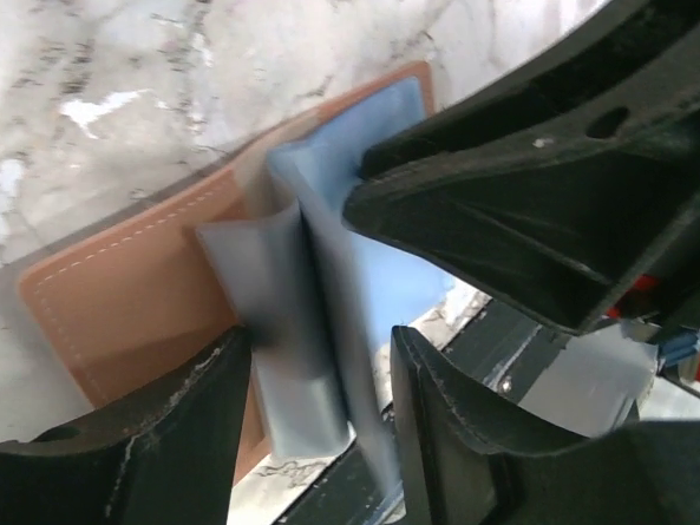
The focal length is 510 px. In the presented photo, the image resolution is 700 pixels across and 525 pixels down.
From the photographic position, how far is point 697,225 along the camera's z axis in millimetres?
121

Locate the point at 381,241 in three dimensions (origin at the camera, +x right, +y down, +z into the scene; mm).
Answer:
(10, -7, 161)

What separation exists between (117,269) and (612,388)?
0.66m

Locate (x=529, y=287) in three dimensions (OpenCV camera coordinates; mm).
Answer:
(54, 8, 154)

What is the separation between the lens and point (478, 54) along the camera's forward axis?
225mm

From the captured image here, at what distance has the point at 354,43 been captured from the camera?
17.0cm

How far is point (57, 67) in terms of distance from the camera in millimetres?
110

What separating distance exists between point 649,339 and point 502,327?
187mm

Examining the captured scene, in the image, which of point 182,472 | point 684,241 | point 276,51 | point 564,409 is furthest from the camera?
point 564,409

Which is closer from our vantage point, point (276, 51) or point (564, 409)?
point (276, 51)

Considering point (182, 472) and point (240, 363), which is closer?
point (182, 472)

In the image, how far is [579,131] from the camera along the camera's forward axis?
115 millimetres

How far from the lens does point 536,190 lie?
13.3 centimetres

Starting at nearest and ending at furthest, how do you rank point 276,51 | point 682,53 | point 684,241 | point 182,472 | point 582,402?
point 182,472 < point 682,53 < point 684,241 < point 276,51 < point 582,402

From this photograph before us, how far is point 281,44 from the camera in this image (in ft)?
0.49

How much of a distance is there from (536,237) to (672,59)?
5.1cm

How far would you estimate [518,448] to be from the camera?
0.06 metres

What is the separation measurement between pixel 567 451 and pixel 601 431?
736mm

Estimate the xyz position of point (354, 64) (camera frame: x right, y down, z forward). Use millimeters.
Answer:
(2, -66, 172)

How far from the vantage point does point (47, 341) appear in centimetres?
12.4

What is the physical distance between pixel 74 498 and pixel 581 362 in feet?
1.70

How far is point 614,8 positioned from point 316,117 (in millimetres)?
89

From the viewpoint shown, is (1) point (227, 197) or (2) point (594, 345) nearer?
(1) point (227, 197)
